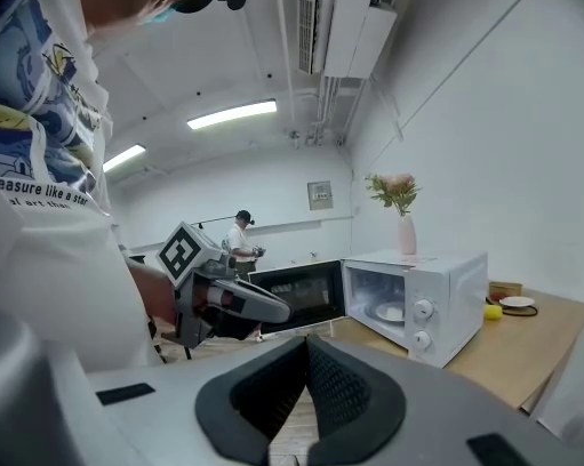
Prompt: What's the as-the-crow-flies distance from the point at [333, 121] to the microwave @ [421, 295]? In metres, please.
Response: 3.43

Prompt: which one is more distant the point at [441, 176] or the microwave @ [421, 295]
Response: point at [441, 176]

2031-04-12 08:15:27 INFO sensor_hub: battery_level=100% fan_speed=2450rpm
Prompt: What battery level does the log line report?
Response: 100%

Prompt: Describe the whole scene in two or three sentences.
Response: A room with pale walls and strip lights on the ceiling is seen from a low, wide-angle view, with dark gripper jaws at the bottom. An open appliance with a vase of flowers on top sits on a table to the right, and a second hand-held gripper with a black and white marker is in the middle. Someone stands close by on the left, and another person wearing a cap is in the background.

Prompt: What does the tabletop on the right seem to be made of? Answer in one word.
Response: Wood

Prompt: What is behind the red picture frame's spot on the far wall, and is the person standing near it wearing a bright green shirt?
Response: The frame isn't red and the shirt is white; what's behind the frame can't be seen.

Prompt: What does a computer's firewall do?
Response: It filters network traffic to block unwanted connections.

